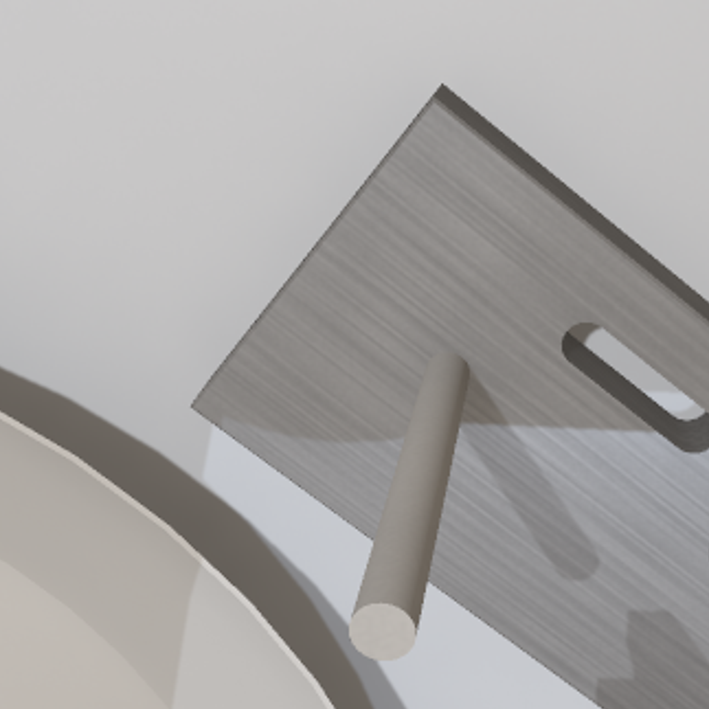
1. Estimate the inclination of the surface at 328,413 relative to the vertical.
90°.
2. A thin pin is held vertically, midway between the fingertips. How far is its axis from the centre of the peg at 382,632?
2.1 cm.
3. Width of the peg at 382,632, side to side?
0.7 cm.
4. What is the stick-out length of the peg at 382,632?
6.9 cm.
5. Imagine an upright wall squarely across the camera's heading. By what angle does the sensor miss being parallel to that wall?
67°.
